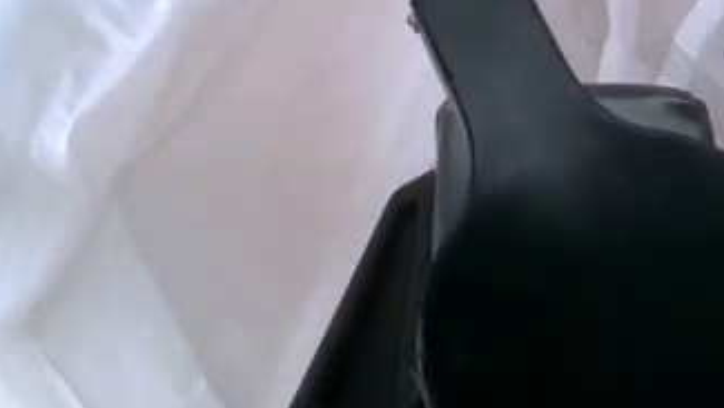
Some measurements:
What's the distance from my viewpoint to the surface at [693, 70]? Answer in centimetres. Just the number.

19.4

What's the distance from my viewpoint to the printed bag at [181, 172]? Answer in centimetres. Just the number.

18.3

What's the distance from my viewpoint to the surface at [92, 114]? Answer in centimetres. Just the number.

17.0

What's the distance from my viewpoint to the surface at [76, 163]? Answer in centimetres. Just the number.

17.2

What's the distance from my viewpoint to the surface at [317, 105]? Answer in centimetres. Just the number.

19.3

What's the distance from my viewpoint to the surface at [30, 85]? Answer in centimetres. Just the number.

16.4

